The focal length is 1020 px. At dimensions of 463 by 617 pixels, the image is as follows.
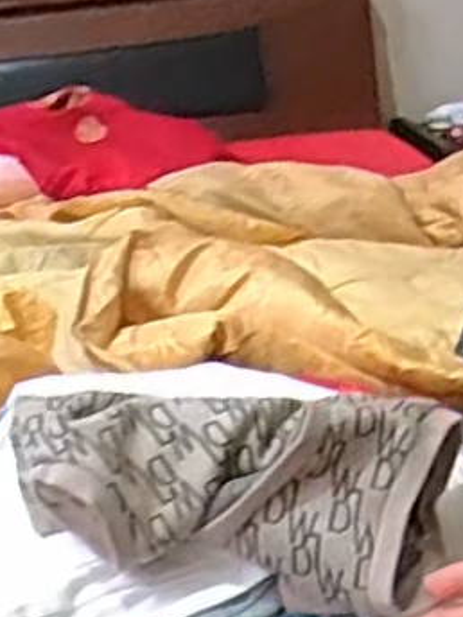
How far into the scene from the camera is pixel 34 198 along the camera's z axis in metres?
1.905

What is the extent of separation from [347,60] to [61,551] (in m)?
2.008

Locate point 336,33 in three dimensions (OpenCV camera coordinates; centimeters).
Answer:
(23.4, -60.0, 241.3)

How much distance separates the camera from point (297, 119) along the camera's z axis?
2537 mm

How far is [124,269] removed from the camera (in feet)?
3.836

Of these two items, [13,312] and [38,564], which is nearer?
[38,564]

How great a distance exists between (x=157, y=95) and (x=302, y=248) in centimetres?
99.8

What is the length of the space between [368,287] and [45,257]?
0.461 metres

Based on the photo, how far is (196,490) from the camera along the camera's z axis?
554 millimetres

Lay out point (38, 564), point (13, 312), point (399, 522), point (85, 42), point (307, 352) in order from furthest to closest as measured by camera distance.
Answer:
point (85, 42), point (13, 312), point (307, 352), point (38, 564), point (399, 522)

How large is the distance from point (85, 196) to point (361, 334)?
89.2cm

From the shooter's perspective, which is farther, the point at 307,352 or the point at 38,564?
the point at 307,352

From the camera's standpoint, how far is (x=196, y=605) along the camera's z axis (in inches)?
21.88

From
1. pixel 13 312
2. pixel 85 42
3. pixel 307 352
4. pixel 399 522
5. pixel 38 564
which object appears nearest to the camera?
pixel 399 522

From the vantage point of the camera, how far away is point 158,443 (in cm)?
56.5

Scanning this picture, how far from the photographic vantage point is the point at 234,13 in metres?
2.412

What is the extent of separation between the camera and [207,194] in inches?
65.24

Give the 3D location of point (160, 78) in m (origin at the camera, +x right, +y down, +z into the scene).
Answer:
(-0.164, -0.525, 2.513)

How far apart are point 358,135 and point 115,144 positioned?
75.2cm

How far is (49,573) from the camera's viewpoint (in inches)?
22.82

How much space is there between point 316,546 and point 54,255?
979mm

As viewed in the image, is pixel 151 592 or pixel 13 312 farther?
pixel 13 312

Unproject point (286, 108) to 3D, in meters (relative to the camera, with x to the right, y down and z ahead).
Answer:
(0.128, -0.455, 2.496)
